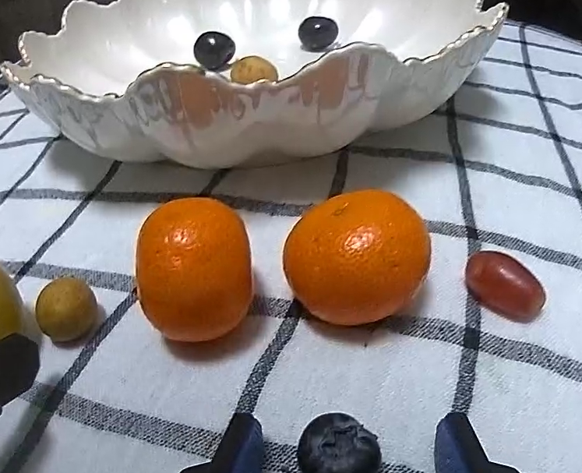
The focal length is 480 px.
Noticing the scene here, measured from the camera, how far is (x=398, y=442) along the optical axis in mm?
120

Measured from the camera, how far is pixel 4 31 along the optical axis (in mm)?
487

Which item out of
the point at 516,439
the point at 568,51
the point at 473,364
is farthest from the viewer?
the point at 568,51

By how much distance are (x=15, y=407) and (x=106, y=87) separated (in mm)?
224

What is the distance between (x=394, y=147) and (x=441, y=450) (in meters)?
0.164

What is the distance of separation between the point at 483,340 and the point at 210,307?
0.284 feet

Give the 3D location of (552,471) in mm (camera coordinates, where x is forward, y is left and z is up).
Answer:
(106, -71, -64)

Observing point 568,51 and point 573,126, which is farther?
point 568,51

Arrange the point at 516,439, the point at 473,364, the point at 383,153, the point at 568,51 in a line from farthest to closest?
1. the point at 568,51
2. the point at 383,153
3. the point at 473,364
4. the point at 516,439

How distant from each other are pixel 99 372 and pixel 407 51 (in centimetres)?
27.1

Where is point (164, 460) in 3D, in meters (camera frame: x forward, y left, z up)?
(0.121, 0.037, -0.062)

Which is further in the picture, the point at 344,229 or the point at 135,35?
the point at 135,35

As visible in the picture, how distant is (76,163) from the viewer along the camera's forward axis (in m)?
0.253

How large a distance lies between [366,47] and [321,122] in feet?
0.123

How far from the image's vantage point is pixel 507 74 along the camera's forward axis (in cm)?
30.5

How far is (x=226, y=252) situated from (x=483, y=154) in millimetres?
154

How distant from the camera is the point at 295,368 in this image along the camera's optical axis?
0.143 metres

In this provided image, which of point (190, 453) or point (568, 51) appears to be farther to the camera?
point (568, 51)

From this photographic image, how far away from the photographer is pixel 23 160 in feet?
0.864

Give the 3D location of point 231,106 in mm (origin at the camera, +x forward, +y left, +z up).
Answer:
(167, 22, 47)

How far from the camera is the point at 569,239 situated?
175mm

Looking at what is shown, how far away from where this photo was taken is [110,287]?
17.7 centimetres

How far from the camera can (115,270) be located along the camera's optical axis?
18.4cm
